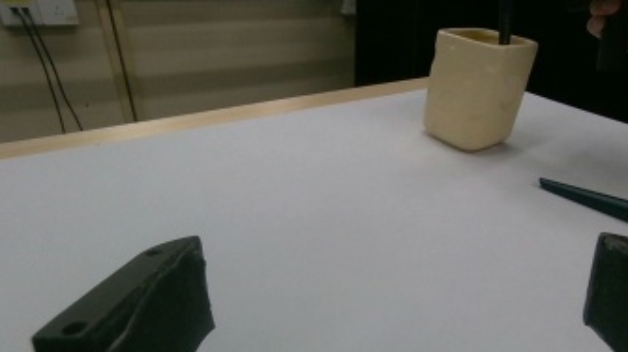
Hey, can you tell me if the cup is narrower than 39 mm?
no
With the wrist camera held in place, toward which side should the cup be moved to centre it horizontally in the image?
left
